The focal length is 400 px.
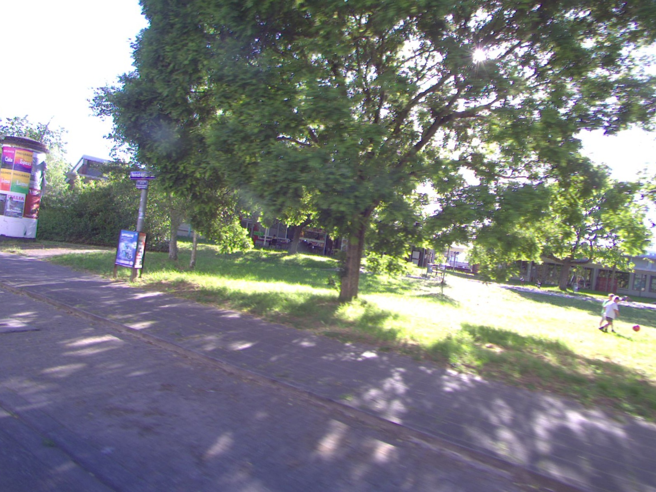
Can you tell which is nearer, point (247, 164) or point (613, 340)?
point (247, 164)

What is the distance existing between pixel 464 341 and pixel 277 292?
5505 millimetres

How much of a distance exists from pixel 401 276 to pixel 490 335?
3.06 meters

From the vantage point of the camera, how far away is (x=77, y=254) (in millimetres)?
15394

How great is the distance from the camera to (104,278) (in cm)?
1060

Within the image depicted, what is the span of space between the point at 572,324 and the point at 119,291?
14.6 metres

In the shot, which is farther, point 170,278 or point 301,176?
point 170,278

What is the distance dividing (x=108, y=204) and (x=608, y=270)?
160 feet

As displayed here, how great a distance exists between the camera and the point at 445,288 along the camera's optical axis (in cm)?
2305

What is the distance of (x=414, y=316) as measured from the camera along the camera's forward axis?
9.29m

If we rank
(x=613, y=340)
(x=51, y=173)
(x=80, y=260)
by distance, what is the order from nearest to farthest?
(x=613, y=340) < (x=80, y=260) < (x=51, y=173)

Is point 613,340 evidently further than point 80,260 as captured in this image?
No

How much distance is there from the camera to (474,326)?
9387 millimetres

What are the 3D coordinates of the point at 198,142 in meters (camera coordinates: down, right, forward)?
(-1.95, -2.52, 8.04)

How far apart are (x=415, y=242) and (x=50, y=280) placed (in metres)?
8.35

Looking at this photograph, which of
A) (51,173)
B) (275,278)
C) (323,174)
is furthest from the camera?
(51,173)

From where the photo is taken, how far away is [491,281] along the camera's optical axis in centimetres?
1096

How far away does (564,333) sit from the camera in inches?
436

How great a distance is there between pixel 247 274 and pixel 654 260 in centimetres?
5027

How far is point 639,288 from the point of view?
150 feet

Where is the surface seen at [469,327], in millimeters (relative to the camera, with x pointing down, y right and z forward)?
(1807, 3250, 9140)

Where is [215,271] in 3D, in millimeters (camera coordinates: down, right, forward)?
(955, -4410, 16046)

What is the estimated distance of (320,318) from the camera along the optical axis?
7837mm
